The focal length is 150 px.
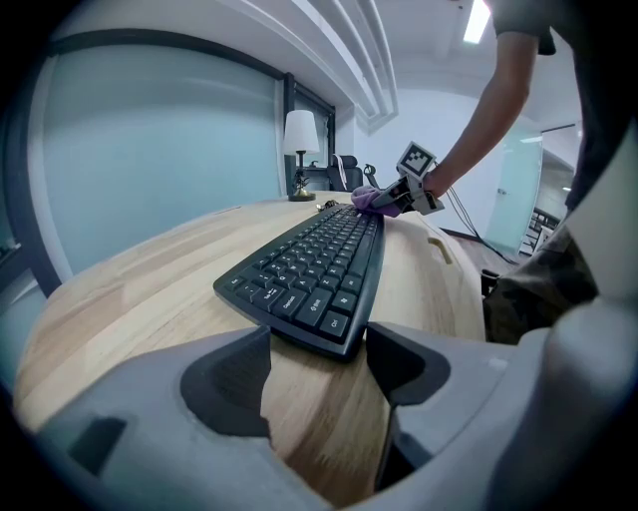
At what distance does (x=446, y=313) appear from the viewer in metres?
0.116

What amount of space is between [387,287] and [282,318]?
115 millimetres

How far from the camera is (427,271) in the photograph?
17.8 centimetres

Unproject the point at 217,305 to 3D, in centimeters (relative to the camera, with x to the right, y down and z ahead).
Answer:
(-10.0, 5.2, 13.1)

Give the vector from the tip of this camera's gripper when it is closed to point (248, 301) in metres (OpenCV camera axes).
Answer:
(-0.065, -0.014, 0.005)

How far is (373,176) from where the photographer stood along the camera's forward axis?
1904 millimetres

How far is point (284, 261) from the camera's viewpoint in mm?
159

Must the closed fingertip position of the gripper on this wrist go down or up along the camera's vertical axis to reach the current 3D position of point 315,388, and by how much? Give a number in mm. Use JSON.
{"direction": "down", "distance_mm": 29}

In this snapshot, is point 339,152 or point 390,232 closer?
point 390,232

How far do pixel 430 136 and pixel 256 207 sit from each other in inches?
112.93

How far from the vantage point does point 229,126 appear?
0.699 meters

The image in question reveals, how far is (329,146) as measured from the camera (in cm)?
171.6

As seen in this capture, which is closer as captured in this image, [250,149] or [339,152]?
[250,149]

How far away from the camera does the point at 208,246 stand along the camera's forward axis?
25.1 centimetres

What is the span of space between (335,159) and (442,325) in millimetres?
1845

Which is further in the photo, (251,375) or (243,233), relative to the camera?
(243,233)

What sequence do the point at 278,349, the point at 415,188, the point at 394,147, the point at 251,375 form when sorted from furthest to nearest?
the point at 394,147
the point at 415,188
the point at 278,349
the point at 251,375

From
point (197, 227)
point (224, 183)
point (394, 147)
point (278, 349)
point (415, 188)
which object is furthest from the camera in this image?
point (394, 147)

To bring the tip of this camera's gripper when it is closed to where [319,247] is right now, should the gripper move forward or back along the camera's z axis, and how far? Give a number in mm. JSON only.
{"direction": "forward", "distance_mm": 60}

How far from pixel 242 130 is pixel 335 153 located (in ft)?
4.374

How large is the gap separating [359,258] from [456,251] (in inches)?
8.88

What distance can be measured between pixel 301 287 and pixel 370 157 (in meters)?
2.971

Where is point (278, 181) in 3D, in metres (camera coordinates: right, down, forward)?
(-0.341, -0.630, 1.214)

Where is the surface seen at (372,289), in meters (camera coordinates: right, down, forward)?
(0.050, 0.034, 0.134)

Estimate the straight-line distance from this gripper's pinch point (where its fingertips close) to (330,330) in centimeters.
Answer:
1.6

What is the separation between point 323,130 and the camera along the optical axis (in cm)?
156.8

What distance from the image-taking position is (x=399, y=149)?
2.044 metres
